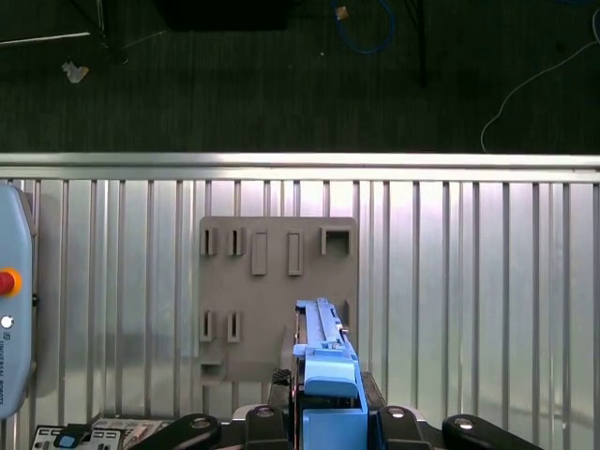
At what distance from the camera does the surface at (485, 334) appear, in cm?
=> The depth is 49.0cm.
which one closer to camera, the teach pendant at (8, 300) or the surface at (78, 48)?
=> The teach pendant at (8, 300), by the look of it.
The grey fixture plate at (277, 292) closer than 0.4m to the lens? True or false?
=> false
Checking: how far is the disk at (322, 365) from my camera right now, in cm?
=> That's 12.3cm.
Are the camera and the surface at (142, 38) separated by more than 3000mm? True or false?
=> false
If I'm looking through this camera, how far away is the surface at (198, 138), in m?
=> Close to 1.338m.
